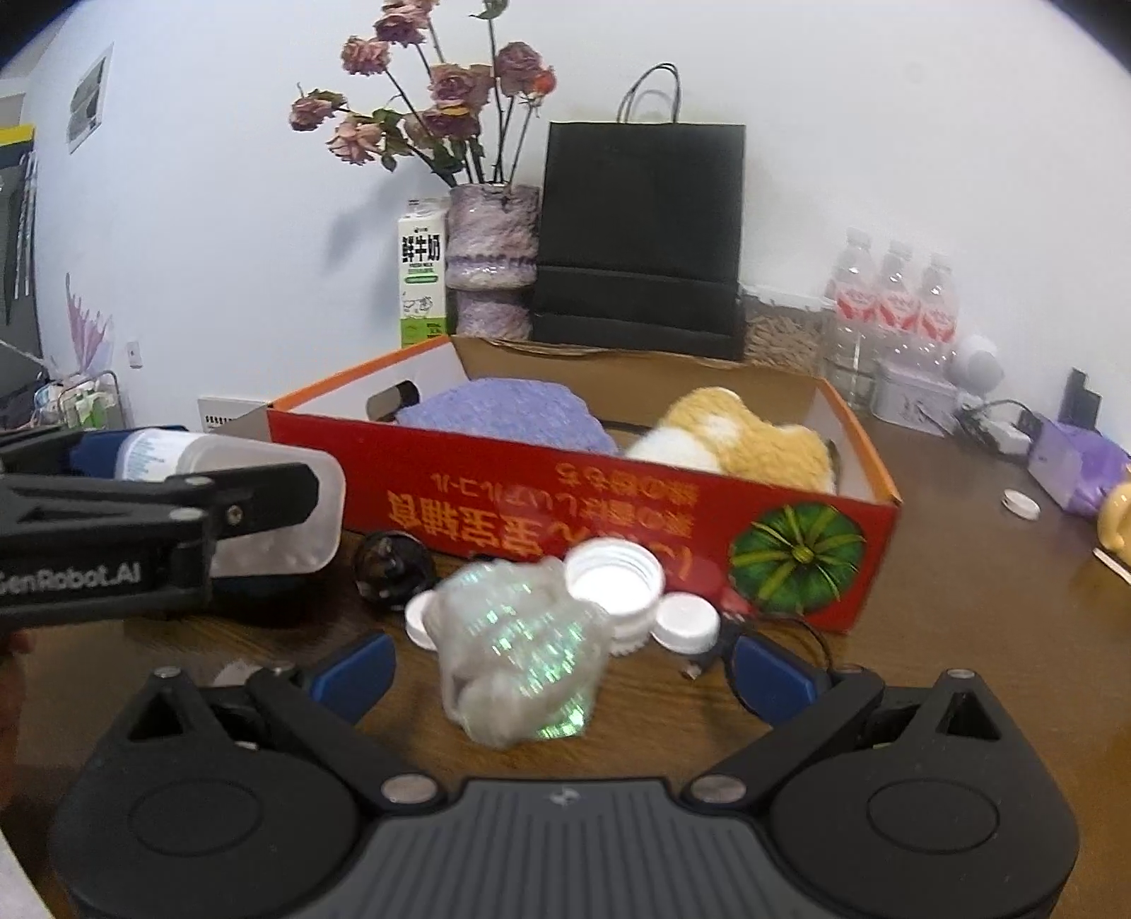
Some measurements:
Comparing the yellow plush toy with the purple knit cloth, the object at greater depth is the purple knit cloth.
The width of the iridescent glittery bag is six centimetres.
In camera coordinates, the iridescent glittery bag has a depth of sixteen centimetres.
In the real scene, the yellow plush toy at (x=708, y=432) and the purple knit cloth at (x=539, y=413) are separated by sixteen centimetres, point to point.
